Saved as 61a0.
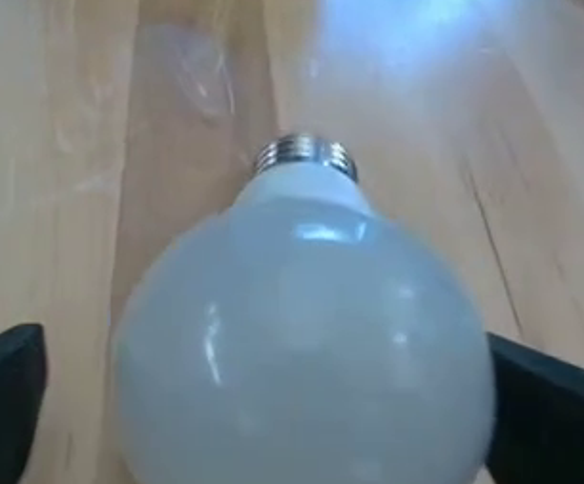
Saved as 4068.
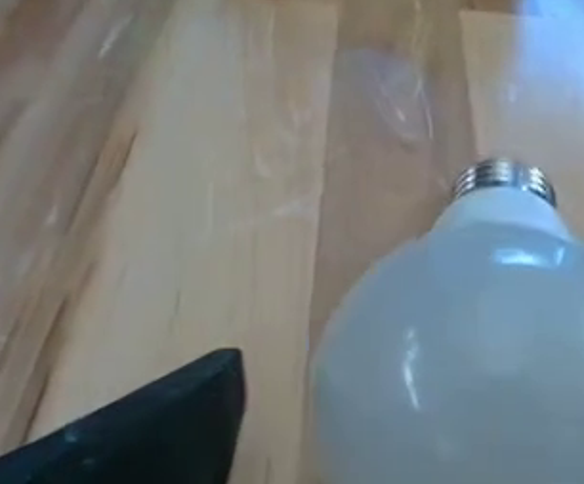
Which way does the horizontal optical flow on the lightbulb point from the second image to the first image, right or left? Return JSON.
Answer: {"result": "left"}
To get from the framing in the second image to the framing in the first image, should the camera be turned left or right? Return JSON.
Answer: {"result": "right"}
